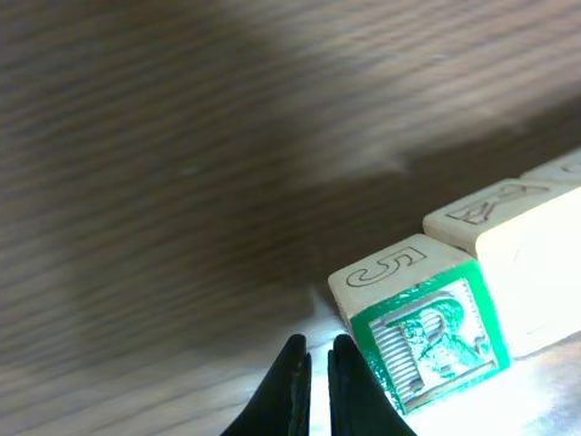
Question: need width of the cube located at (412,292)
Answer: 28 mm

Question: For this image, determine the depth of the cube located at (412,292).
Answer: 79 mm

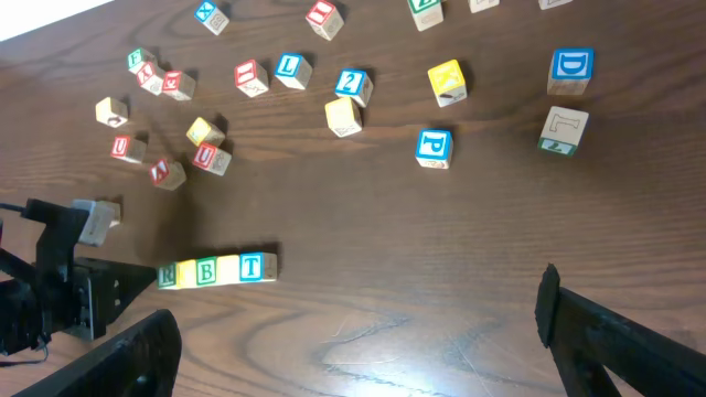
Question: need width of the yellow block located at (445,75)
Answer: 29 mm

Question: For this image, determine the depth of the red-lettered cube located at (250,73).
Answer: 444 mm

